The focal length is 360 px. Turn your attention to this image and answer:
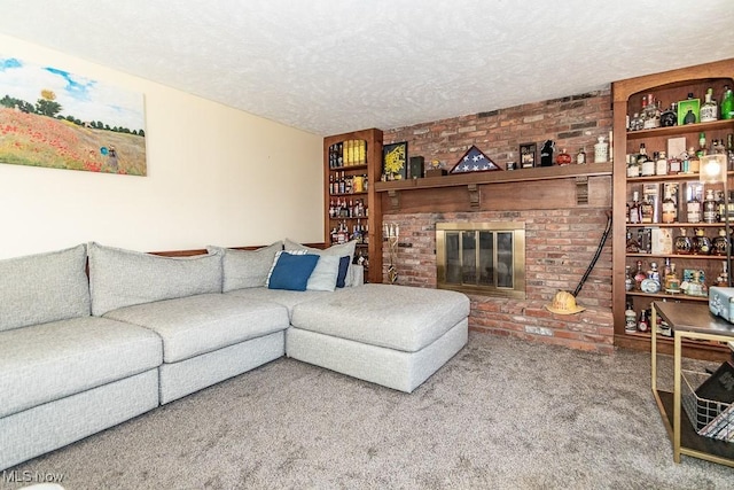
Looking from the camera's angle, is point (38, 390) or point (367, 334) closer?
point (38, 390)

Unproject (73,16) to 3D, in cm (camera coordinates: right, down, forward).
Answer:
(-166, -129, 205)

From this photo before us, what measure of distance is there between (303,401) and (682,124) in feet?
11.6

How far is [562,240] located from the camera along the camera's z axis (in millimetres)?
3455

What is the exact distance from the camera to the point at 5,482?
147 centimetres

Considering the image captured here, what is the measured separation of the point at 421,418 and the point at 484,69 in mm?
2489

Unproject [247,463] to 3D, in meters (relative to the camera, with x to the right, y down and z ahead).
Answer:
(-0.52, 0.95, 1.58)

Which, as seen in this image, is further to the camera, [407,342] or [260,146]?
[260,146]

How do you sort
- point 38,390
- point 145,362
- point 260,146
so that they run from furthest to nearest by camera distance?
point 260,146 > point 145,362 > point 38,390

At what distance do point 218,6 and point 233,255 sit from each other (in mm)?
1979

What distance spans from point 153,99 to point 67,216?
114 cm

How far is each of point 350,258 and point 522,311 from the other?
1.70 metres

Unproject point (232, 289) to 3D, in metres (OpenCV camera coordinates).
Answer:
(-1.20, 0.40, 3.22)

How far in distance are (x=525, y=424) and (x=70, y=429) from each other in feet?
7.31

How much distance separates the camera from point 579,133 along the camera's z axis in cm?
337

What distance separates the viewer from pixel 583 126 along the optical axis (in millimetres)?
3350

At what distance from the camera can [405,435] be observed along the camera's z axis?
5.86 feet

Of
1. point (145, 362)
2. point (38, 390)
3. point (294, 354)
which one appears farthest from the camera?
point (294, 354)

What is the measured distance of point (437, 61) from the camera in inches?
104

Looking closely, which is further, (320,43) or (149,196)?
(149,196)

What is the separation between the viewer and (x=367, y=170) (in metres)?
4.59

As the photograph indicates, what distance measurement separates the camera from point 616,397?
2.17 meters

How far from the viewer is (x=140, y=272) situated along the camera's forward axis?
8.47ft
